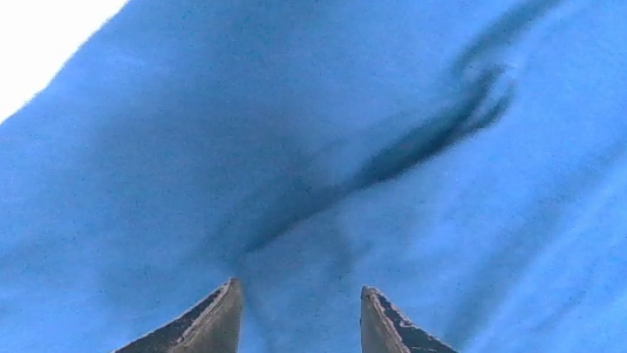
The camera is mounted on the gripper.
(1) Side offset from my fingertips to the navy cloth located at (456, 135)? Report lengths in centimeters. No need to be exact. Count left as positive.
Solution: -6
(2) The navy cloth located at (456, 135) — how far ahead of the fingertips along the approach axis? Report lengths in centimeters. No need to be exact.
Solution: 6
